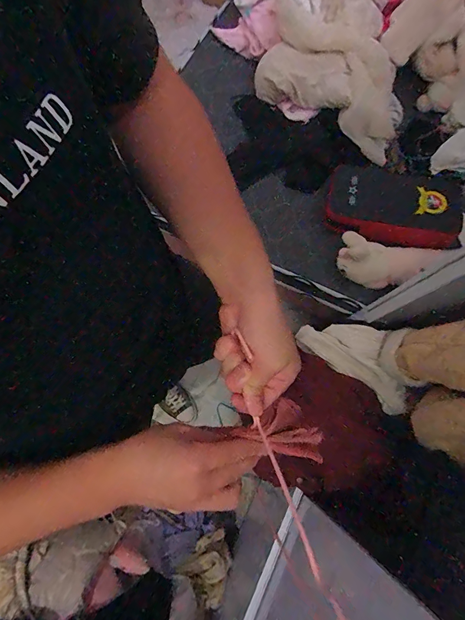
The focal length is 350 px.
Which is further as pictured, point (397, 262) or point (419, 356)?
point (397, 262)

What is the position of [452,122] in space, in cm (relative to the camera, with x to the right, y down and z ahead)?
(66.3, -56.4, 104.3)

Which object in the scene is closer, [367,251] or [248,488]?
[367,251]

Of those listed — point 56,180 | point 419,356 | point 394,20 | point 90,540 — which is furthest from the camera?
point 394,20

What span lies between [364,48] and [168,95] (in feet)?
3.005

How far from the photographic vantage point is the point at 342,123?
3.452 ft

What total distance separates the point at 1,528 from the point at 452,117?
1369 mm

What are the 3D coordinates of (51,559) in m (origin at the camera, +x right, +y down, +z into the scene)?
(-0.374, 0.516, 0.717)

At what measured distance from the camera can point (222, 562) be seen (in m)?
0.906

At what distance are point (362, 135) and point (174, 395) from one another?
40.27 inches

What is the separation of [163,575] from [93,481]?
0.655m

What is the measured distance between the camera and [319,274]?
1038 millimetres

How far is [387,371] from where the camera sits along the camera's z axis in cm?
76.2

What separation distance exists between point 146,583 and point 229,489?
626mm

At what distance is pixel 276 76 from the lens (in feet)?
3.449

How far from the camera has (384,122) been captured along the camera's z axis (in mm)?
1022

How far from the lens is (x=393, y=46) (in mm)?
1048

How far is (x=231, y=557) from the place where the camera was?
91.9 cm

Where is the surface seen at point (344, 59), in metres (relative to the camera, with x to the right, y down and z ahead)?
(0.319, -0.713, 0.986)

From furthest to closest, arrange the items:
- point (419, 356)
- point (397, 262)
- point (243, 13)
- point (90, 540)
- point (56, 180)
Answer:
point (243, 13) > point (397, 262) > point (90, 540) > point (419, 356) > point (56, 180)

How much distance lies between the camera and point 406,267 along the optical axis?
901 millimetres

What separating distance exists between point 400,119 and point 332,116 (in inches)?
7.83

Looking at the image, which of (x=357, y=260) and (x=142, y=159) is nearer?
(x=142, y=159)
